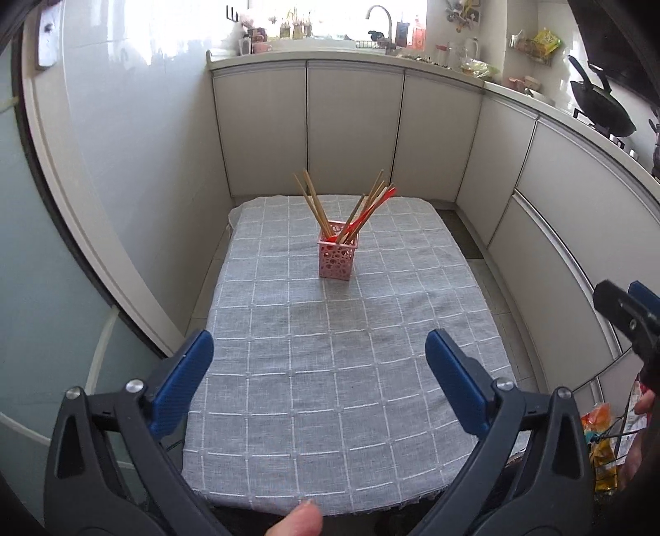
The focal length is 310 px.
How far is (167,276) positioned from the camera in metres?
0.653

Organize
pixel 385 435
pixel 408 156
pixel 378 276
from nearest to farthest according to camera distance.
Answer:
1. pixel 385 435
2. pixel 378 276
3. pixel 408 156

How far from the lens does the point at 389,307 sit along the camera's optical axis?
0.477 meters

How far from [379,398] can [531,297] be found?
2.391ft

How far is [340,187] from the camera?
1.169 meters

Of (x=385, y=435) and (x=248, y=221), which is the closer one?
(x=385, y=435)

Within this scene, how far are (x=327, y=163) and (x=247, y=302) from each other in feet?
2.644

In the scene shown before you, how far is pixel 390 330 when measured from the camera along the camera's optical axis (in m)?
0.441

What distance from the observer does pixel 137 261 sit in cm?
50.7

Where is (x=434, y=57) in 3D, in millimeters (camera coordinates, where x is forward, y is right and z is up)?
(1054, 696, 1210)

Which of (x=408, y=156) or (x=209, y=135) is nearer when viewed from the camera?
(x=209, y=135)

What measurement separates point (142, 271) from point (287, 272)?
0.374 m

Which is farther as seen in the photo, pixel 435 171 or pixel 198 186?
pixel 435 171

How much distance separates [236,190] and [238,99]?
44.6 centimetres

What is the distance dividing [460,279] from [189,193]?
851 mm

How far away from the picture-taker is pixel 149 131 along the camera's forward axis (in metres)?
0.498

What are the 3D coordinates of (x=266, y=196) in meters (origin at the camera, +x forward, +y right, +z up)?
(1.189, -0.248, 0.305)

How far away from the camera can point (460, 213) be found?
120.5 cm

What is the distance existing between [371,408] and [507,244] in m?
0.867

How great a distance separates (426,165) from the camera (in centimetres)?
107.6

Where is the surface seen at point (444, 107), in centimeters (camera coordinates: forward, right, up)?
(86.7, 55.0, 65.9)

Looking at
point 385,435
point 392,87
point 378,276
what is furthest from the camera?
point 392,87

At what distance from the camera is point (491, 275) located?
37.67 inches
